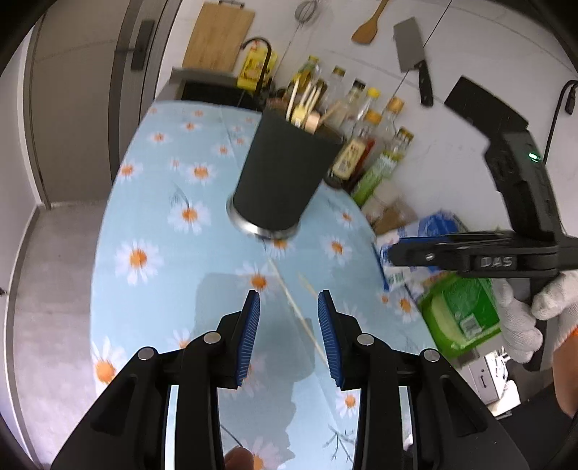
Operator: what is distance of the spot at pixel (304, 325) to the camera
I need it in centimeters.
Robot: 25 cm.
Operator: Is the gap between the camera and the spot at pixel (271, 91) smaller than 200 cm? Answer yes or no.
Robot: Yes.
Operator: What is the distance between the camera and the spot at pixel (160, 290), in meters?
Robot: 0.21 m.
